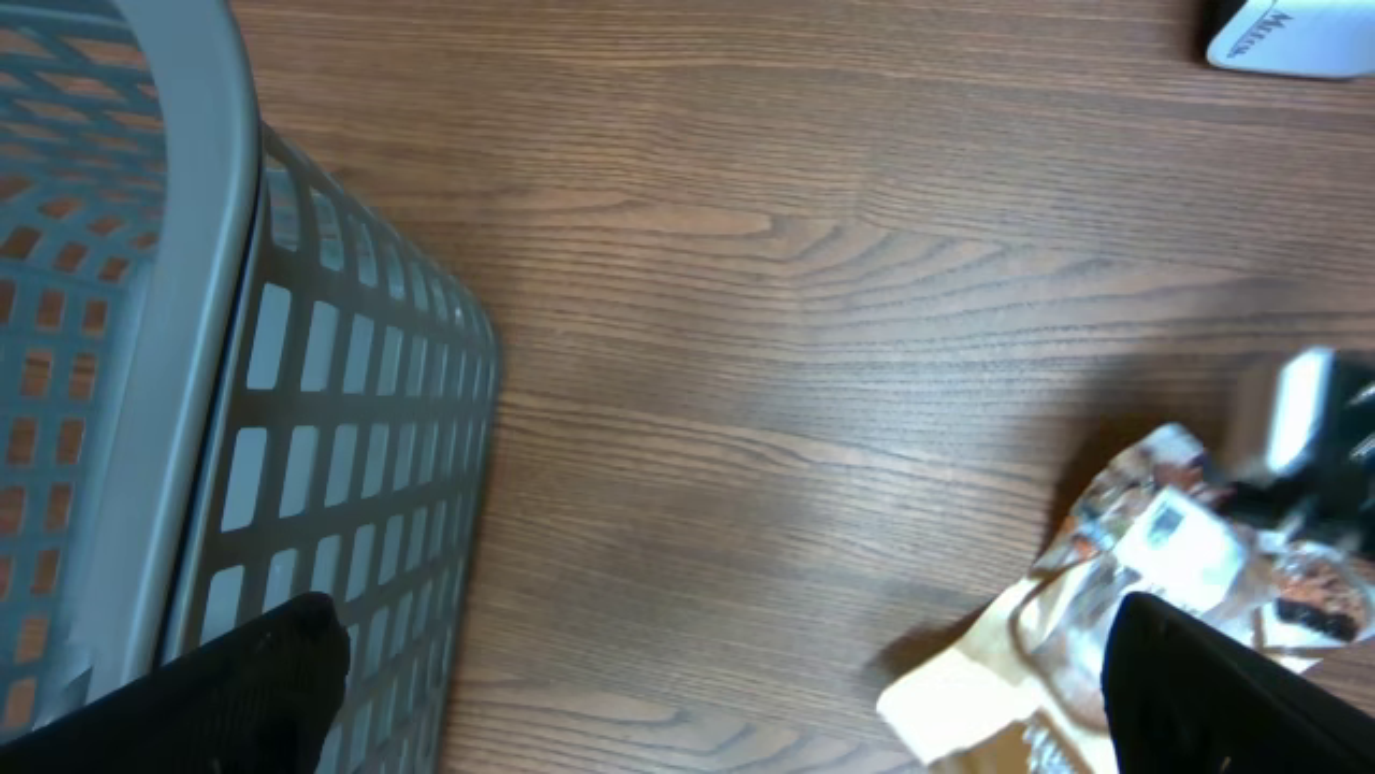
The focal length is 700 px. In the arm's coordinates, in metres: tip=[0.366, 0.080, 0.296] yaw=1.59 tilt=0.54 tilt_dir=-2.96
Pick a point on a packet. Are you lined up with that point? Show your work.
Packet: at (995, 710)
Going straight down, the gripper lands at: (738, 489)
Offset right in the image ≈ 0.137 m
Offset up in the image ≈ -0.112 m
Image right, in the arm's axes = (cos(yaw), sin(yaw)) = (cos(1.59), sin(1.59)) = (-0.019, 1.000)
Image up, in the arm's axes = (-sin(yaw), cos(yaw)) = (-1.000, -0.019)
Move = offset right × image right + offset up × image up = 0.137 × (-0.019, 1.000) + (-0.112) × (-1.000, -0.019) = (0.109, 0.139) m
Goal = tip + move = (0.366, 0.080) + (0.109, 0.139) = (0.475, 0.219) m
Length of the move = √(0.109² + 0.139²) = 0.177 m
Lined up (within 0.02 m)? 0.177 ≥ 0.02, so no
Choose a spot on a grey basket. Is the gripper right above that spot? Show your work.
Grey basket: at (250, 368)
Going straight down, the gripper lands at: (738, 489)
Offset right in the image ≈ -0.112 m
Offset up in the image ≈ 0.043 m
Image right, in the arm's axes = (cos(yaw), sin(yaw)) = (cos(1.59), sin(1.59)) = (-0.019, 1.000)
Image up, in the arm's axes = (-sin(yaw), cos(yaw)) = (-1.000, -0.019)
Move = offset right × image right + offset up × image up = -0.112 × (-0.019, 1.000) + 0.043 × (-1.000, -0.019) = (-0.041, -0.113) m
Goal = tip + move = (0.366, 0.080) + (-0.041, -0.113) = (0.325, -0.033) m
Length of the move = √((-0.041)² + (-0.113)²) = 0.120 m
Lined up (within 0.02 m)? 0.120 ≥ 0.02, so no
